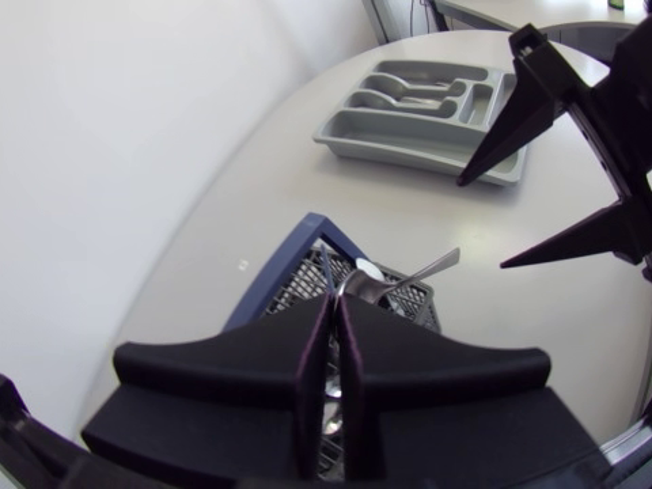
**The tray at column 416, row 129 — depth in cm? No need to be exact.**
approximately 48 cm

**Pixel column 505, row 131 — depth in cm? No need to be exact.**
approximately 13 cm

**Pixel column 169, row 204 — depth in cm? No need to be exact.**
approximately 66 cm

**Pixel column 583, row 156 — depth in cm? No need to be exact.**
approximately 34 cm

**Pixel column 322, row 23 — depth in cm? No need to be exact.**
approximately 86 cm

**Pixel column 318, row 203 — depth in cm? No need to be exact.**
approximately 53 cm

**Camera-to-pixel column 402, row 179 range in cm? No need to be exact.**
approximately 47 cm

